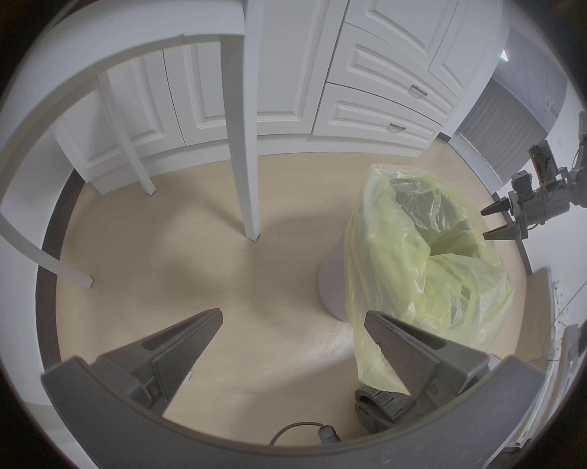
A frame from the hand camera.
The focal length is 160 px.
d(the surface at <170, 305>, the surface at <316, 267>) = 13.2in
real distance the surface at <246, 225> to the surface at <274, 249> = 3.5in
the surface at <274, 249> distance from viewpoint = 14.3in
